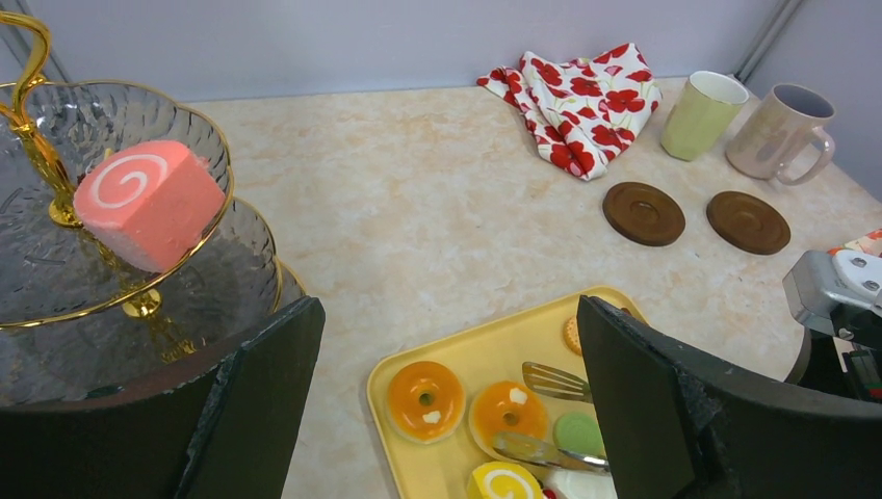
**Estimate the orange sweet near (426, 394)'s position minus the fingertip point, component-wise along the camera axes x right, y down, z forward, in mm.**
(-19, 107, 242)

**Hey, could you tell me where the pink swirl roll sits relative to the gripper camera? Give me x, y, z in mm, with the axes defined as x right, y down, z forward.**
(-135, -23, 201)

